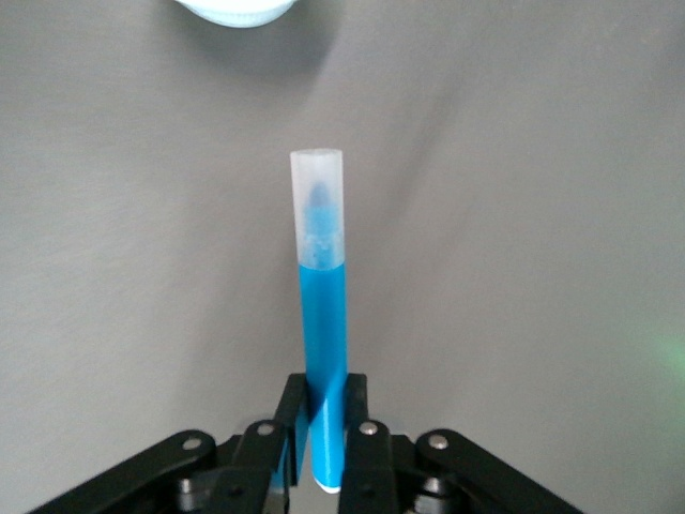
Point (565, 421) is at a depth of 45 centimetres.
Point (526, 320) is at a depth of 38 centimetres.
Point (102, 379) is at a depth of 30 centimetres.
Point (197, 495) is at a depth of 11 centimetres.
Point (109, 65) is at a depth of 22 centimetres.
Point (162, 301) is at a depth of 29 centimetres.
